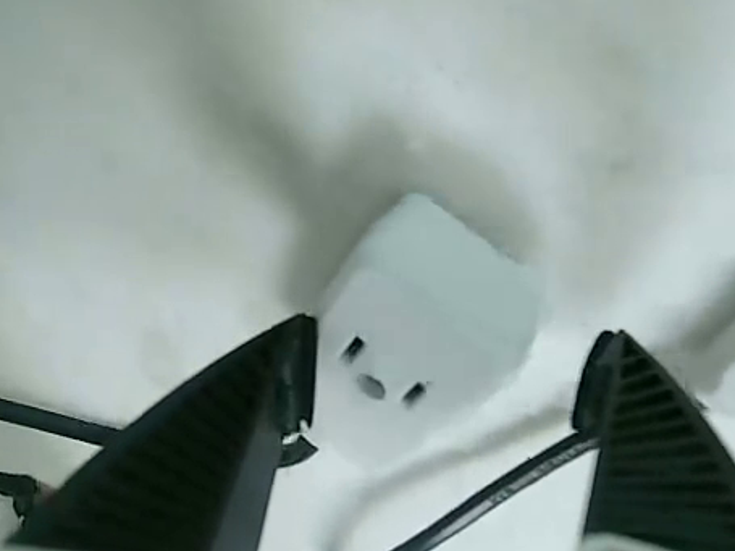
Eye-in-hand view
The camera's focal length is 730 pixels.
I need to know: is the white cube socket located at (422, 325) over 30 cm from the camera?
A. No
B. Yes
A. No
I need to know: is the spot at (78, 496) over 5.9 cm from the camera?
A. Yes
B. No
A. Yes
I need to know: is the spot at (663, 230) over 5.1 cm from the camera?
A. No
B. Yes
B. Yes
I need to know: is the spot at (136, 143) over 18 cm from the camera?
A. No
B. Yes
A. No
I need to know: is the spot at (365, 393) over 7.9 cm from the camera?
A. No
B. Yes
B. Yes
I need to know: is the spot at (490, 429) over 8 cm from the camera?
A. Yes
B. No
A. Yes
